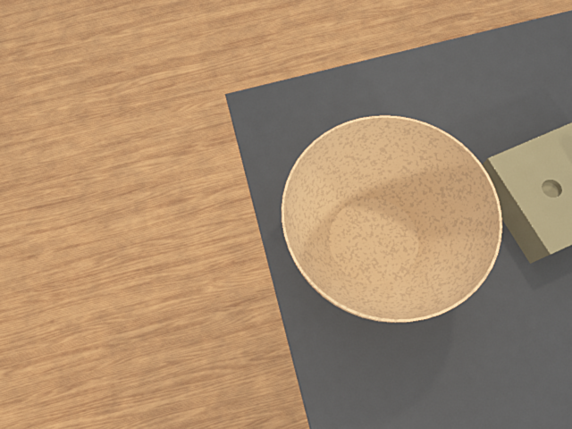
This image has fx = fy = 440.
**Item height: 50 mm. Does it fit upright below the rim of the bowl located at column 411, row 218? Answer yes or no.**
yes

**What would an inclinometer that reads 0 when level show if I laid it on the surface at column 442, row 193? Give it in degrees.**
60 degrees

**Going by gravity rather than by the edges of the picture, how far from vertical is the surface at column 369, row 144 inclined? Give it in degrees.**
20 degrees

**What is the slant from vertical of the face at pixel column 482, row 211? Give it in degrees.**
13 degrees

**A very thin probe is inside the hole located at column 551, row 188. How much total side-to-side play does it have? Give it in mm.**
22 mm

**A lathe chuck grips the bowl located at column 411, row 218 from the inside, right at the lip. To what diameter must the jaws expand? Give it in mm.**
207 mm

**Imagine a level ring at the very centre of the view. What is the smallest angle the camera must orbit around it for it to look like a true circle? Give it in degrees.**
19 degrees

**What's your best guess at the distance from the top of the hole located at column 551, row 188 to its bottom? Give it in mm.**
8 mm

